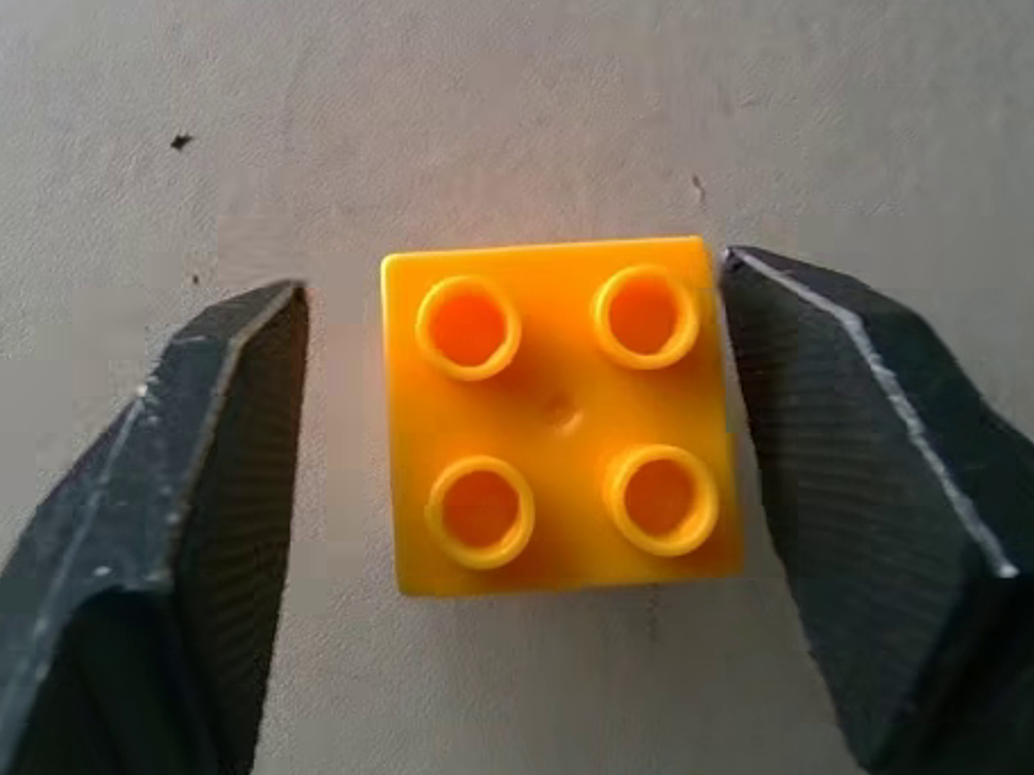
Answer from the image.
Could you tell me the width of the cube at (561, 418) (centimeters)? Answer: 3.5
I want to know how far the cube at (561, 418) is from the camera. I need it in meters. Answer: 0.091
